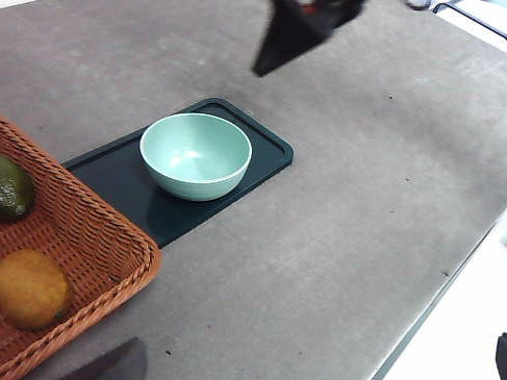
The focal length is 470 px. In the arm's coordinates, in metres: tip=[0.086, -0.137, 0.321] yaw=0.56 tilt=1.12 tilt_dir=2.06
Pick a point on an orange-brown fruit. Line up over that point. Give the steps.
Orange-brown fruit: at (27, 286)
Going straight down, the gripper lands: below the image
Error right in the image ~ -0.211 m
Error up in the image ~ 0.176 m
Image right, in the arm's axes = (cos(yaw), sin(yaw)) = (cos(0.56), sin(0.56)) = (0.847, 0.531)
Image up, in the arm's axes = (-sin(yaw), cos(yaw)) = (-0.531, 0.847)
Move = error right * image right + error up * image up = -0.211 * (0.847, 0.531) + 0.176 * (-0.531, 0.847) = (-0.272, 0.037) m
Target = tip + move = (0.086, -0.137) + (-0.272, 0.037) = (-0.186, -0.100) m
Distance to move = sqrt((-0.272)**2 + 0.037**2) = 0.275 m
Already lined up (within 0.02 m)? 0.275 >= 0.02, so no
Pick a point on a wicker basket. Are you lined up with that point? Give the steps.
Wicker basket: at (98, 246)
Going straight down, the gripper lands: below the image
Error right in the image ~ -0.181 m
Error up in the image ~ 0.244 m
Image right, in the arm's axes = (cos(yaw), sin(yaw)) = (cos(0.56), sin(0.56)) = (0.847, 0.531)
Image up, in the arm's axes = (-sin(yaw), cos(yaw)) = (-0.531, 0.847)
Move = error right * image right + error up * image up = -0.181 * (0.847, 0.531) + 0.244 * (-0.531, 0.847) = (-0.283, 0.111) m
Target = tip + move = (0.086, -0.137) + (-0.283, 0.111) = (-0.197, -0.026) m
Distance to move = sqrt((-0.283)**2 + 0.111**2) = 0.304 m
Lined up (within 0.02 m)? 0.304 >= 0.02, so no
